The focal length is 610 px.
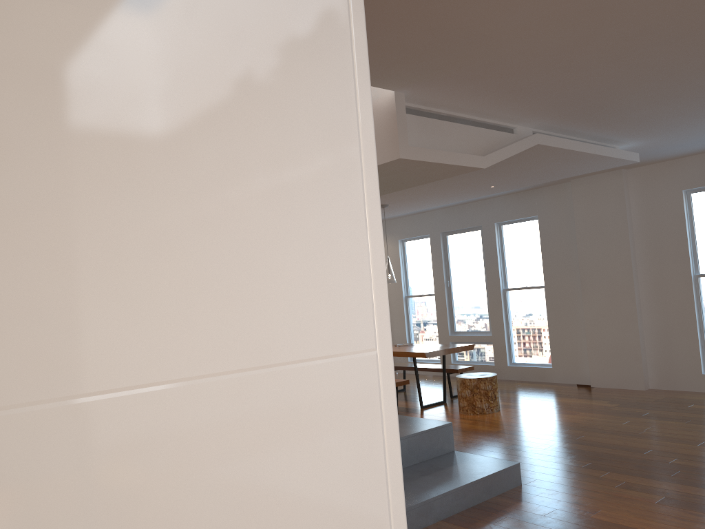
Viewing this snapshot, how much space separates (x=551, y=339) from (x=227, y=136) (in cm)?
832

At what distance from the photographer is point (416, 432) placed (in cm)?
452

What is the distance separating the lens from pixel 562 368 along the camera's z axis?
328 inches

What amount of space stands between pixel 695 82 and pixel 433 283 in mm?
6279

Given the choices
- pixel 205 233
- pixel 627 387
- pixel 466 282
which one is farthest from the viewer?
pixel 466 282

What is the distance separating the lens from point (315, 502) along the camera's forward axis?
0.78 metres

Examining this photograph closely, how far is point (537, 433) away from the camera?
224 inches

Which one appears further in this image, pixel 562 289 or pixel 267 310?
pixel 562 289

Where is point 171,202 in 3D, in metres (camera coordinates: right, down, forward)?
(-0.21, -0.07, 0.69)

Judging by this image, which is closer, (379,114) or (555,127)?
(379,114)

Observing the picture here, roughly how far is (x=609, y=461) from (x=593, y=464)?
146 millimetres

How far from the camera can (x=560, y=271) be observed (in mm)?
8321

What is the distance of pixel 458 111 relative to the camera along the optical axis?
451 cm

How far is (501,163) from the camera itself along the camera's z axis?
5.67m

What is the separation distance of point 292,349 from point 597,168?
622 cm

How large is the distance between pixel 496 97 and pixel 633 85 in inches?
37.5

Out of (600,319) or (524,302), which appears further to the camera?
(524,302)

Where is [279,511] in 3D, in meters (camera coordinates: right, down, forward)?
(-0.09, 0.30, 0.75)

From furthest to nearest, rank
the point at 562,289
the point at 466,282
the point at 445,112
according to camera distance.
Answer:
the point at 466,282 > the point at 562,289 > the point at 445,112

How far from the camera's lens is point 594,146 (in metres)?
5.58

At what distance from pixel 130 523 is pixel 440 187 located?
6.27m

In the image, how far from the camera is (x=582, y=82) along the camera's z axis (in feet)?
13.3

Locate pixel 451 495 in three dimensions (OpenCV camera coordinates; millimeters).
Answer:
(617, 1443, 3815)
